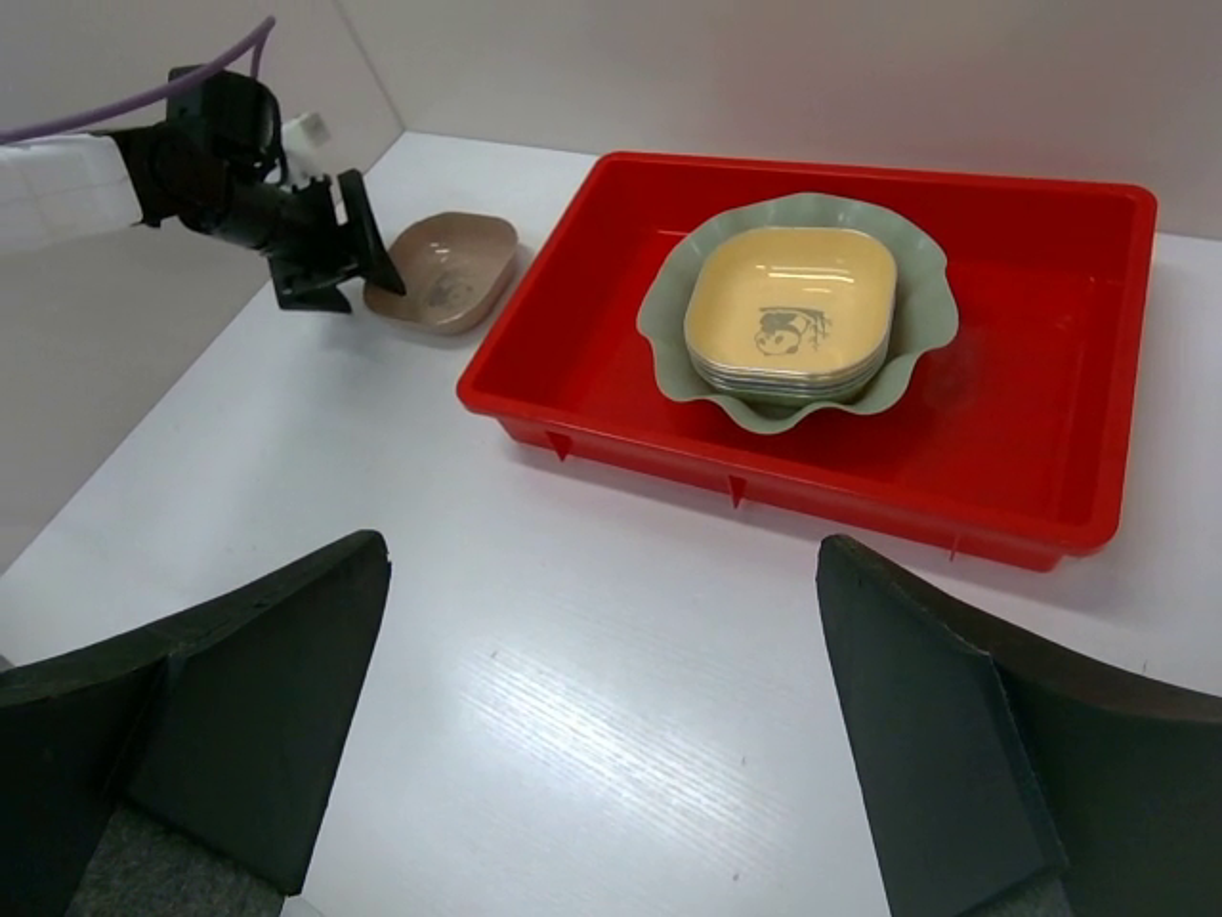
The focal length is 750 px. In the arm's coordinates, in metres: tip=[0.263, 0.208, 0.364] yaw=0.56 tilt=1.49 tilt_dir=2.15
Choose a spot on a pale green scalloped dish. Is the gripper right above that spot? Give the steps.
Pale green scalloped dish: pixel (673, 325)
Spot straight below the gripper: (775, 827)
Offset right in the picture ≈ -0.036 m
Offset up in the picture ≈ 0.339 m
Picture right, in the arm's axes = (cos(yaw), sin(yaw)) = (cos(0.56), sin(0.56)) = (0.847, 0.531)
Picture up, in the arm's axes = (-sin(yaw), cos(yaw)) = (-0.531, 0.847)
Move = offset right * picture right + offset up * picture up = -0.036 * (0.847, 0.531) + 0.339 * (-0.531, 0.847) = (-0.211, 0.268) m
Target = tip + move = (0.263, 0.208) + (-0.211, 0.268) = (0.052, 0.476) m
Distance to move = sqrt((-0.211)^2 + 0.268^2) = 0.341 m
Lined up (within 0.02 m)? 0.341 >= 0.02, so no
